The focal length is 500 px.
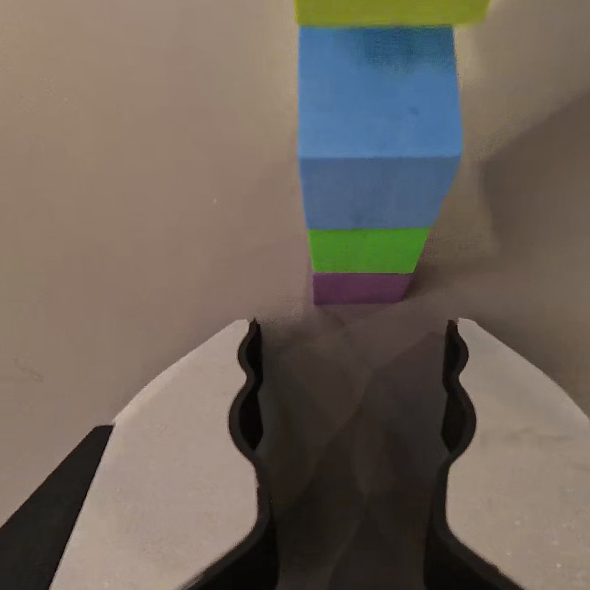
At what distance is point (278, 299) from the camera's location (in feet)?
0.494

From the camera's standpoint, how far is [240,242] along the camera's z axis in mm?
157

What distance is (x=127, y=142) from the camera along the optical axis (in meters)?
0.171

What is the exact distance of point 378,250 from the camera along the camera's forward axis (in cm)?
11.2

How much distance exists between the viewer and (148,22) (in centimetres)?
18.4

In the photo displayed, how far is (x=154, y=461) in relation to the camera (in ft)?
0.273

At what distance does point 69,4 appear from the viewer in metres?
0.188

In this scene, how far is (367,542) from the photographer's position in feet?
0.414
